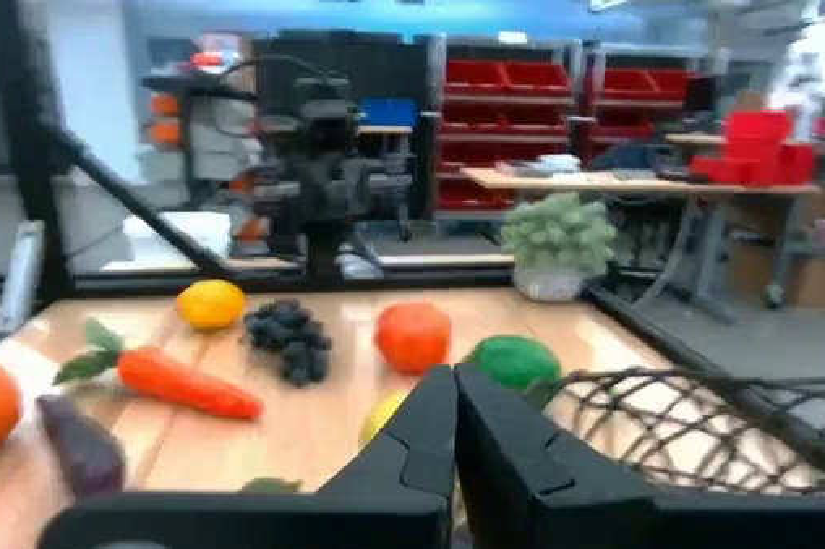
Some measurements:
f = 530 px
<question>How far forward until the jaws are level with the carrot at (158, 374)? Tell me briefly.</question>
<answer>About 30.2cm, forward only.</answer>
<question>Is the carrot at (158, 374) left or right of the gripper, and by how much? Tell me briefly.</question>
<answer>Maybe 22.0cm left.</answer>
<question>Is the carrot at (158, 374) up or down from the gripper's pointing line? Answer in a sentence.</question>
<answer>Go down.</answer>
